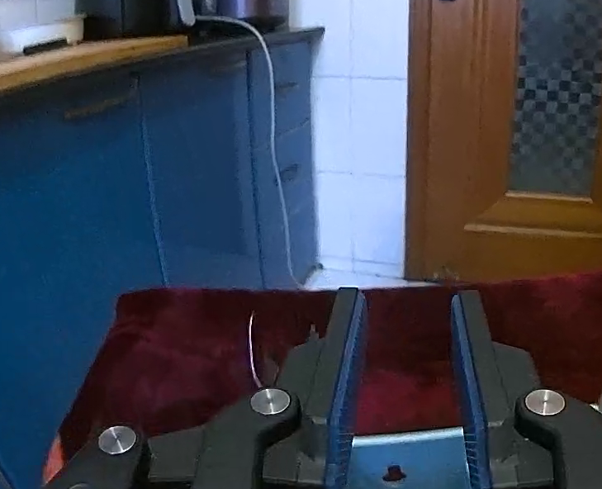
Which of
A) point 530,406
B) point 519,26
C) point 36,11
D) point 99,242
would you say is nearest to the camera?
point 530,406

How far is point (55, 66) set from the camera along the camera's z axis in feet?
1.932

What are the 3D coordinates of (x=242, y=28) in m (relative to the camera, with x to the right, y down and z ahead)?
(-0.148, -0.478, 1.081)

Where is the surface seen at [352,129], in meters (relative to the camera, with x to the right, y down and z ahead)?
(0.149, -0.342, 1.490)

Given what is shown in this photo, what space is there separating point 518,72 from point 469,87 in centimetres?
14.3

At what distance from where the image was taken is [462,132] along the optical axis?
1.345m

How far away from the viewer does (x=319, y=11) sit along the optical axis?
137.0cm

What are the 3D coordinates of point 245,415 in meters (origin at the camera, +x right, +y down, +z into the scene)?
(-0.010, 0.028, 0.082)

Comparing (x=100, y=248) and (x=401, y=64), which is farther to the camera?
(x=401, y=64)

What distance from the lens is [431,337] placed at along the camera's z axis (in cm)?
40.5

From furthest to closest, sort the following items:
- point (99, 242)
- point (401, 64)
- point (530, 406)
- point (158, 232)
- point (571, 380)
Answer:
point (401, 64) > point (158, 232) > point (99, 242) > point (571, 380) > point (530, 406)

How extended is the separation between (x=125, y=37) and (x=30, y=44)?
23.2 cm

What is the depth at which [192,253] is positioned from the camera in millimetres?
1010

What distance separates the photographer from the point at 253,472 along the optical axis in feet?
0.231

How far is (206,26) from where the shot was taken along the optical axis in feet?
3.642

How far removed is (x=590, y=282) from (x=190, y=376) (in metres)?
0.381

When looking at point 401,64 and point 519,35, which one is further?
point 401,64

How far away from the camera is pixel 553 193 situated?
4.375 feet

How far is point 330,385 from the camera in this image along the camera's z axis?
90 millimetres

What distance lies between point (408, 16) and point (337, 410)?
4.567ft

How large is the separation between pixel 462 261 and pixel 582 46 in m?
0.732

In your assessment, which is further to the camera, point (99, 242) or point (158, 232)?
point (158, 232)

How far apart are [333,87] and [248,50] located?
438 mm
